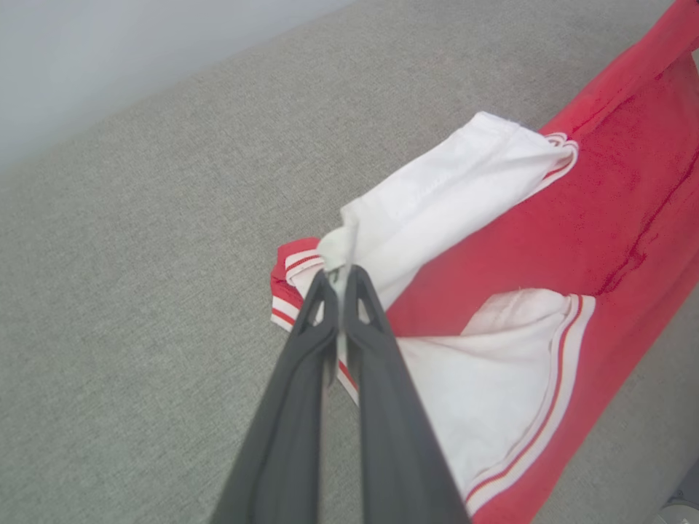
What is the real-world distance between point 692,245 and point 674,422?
0.397 ft

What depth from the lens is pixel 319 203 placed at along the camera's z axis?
10.54 inches

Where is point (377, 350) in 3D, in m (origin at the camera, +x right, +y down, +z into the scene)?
(0.006, 0.018, 0.074)

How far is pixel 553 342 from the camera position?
0.208 metres

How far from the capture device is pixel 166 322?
9.22 inches

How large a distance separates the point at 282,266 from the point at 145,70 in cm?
40.5

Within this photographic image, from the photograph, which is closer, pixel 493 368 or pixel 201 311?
pixel 493 368

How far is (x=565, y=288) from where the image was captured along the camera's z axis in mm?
232

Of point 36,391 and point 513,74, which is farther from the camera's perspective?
point 513,74

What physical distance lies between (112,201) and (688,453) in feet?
1.460

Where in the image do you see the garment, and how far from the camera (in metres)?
(550, 239), 0.248 metres

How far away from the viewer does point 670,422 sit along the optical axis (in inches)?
8.69

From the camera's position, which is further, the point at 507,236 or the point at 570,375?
the point at 507,236

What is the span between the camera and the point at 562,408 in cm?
19.9

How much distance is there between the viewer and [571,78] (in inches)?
12.43

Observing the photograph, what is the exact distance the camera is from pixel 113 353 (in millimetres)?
227

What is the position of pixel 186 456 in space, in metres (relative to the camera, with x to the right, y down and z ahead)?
(-0.091, 0.109, 0.203)

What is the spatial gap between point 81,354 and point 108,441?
0.190 feet
